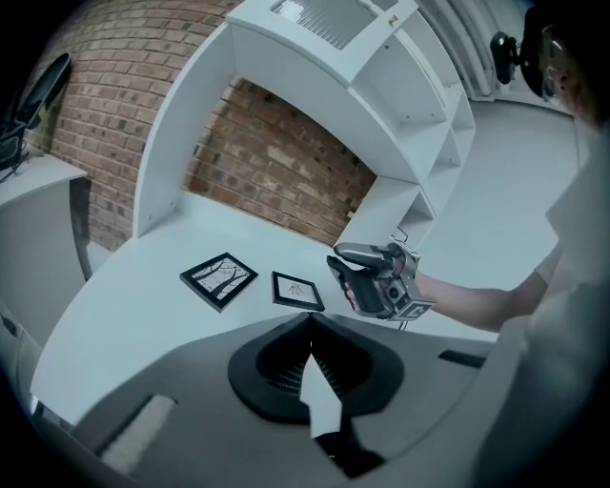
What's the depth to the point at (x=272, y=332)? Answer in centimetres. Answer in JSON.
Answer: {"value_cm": 7.3}
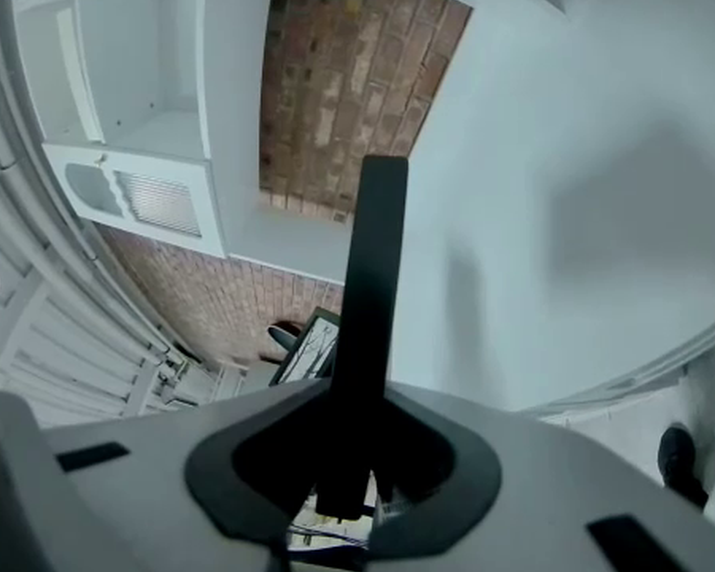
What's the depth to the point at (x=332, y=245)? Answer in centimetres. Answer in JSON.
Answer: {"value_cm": 76.5}
